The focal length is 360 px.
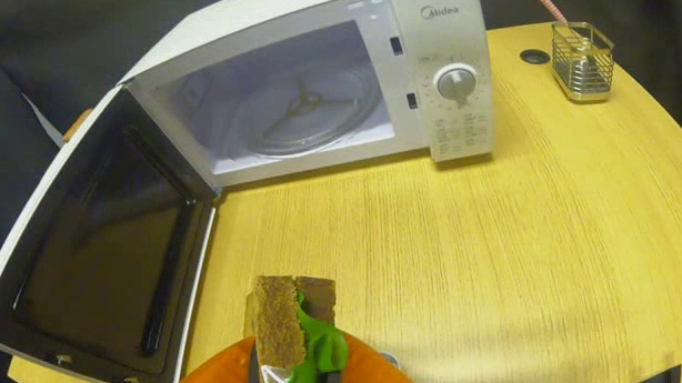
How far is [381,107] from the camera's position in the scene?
45.1cm

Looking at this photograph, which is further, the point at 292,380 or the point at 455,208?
the point at 455,208

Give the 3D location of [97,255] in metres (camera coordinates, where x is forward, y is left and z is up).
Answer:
(0.265, 0.213, -0.066)

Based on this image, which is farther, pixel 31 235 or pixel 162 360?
pixel 162 360

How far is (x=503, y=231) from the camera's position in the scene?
0.346m

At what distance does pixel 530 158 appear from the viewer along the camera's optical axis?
0.396 meters

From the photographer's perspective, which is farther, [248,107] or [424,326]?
[248,107]

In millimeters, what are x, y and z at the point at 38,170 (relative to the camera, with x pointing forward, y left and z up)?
(800, 883, 76)

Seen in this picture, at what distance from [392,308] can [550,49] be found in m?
0.575

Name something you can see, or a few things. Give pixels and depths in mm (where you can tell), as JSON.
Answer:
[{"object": "toy sandwich", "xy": [289, 325], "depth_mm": 116}, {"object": "wooden table", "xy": [517, 248], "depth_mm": 328}, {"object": "glass turntable", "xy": [311, 109]}, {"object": "white microwave", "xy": [350, 59]}, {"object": "small wire holder", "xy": [582, 62]}]

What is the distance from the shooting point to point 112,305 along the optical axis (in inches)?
10.44

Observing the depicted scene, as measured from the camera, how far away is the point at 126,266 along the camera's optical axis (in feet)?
0.979

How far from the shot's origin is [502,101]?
475mm

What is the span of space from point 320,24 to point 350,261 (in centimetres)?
27.2

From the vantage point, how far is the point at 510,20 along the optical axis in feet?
2.046

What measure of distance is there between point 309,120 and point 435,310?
0.322 metres

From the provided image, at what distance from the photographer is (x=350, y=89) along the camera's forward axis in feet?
1.600

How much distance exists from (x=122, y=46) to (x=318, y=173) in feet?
2.173
